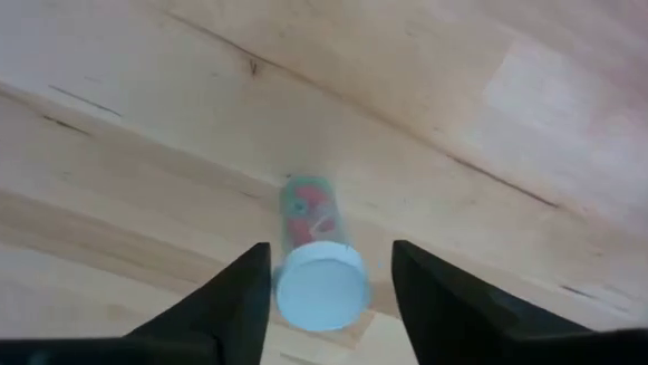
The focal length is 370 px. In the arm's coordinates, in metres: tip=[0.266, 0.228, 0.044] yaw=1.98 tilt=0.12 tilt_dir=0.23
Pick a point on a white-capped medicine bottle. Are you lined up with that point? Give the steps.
White-capped medicine bottle: pixel (312, 262)
Going straight down, the gripper lands at: (338, 260)
Gap right in the image ≈ -0.008 m
Gap up in the image ≈ 0.009 m
Image right, in the arm's axes = (cos(yaw), sin(yaw)) = (cos(1.98), sin(1.98)) = (-0.398, 0.917)
Image up, in the arm's axes = (-sin(yaw), cos(yaw)) = (-0.917, -0.398)
Move = gap right * image right + gap up * image up = -0.008 * (-0.398, 0.917) + 0.009 * (-0.917, -0.398) = (-0.005, -0.011) m
Target = tip + move = (0.266, 0.228) + (-0.005, -0.011) = (0.261, 0.217) m
Length of the move = sqrt((-0.005)^2 + (-0.011)^2) = 0.012 m
Lined up (within 0.02 m)? 0.012 < 0.02, so yes
